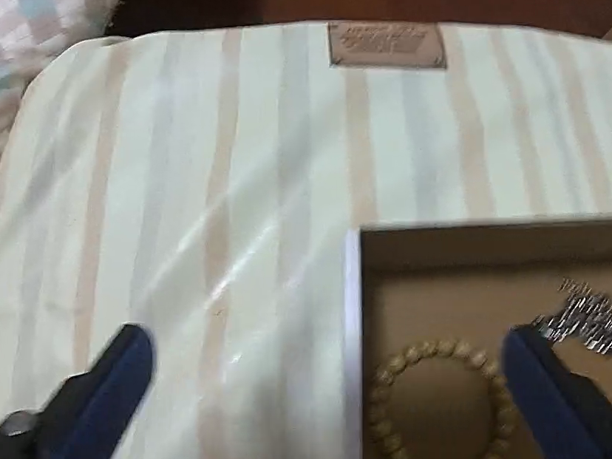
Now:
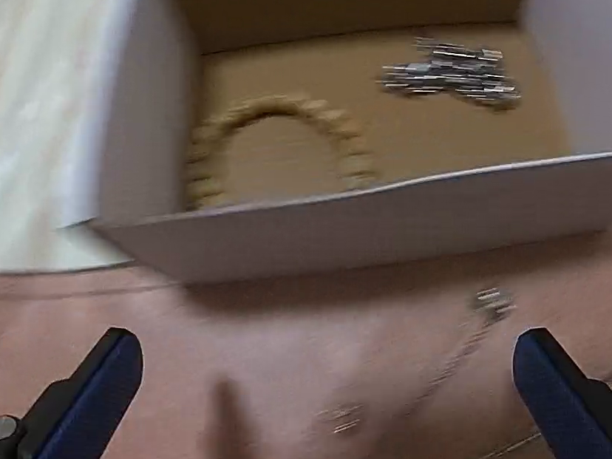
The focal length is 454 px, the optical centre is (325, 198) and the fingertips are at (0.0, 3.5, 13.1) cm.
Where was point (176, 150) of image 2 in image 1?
[362, 400]
